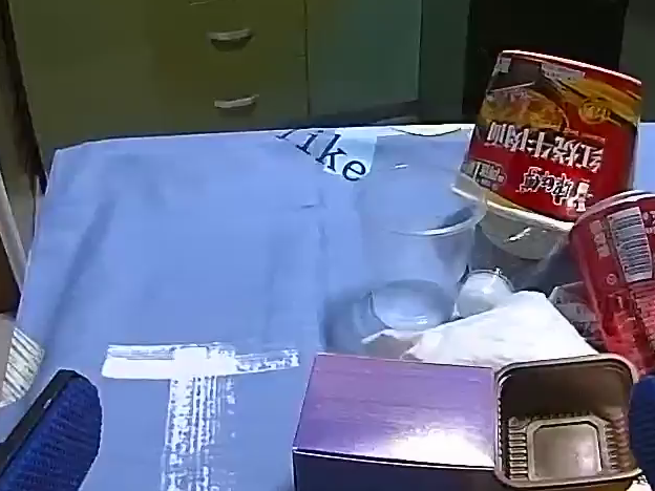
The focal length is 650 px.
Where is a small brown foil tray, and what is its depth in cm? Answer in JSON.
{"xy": [561, 434], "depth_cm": 28.7}
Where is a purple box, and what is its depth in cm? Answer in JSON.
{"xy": [393, 445], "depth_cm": 23.5}
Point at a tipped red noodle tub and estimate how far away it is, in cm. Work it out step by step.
Position in the image: (555, 135)
Opposite edges: (519, 253), (581, 63)
Apparent span = √((581 - 519)² + (253 - 63)²) = 200 px
Actual span ≈ 12.9 cm
Depth = focal length · actual span / apparent span = 650 · 12.9 / 200 = 41.9 cm
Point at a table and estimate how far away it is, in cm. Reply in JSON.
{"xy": [172, 225], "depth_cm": 49.1}
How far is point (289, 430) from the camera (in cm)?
33.1
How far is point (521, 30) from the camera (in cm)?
161.1
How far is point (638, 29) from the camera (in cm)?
122.6
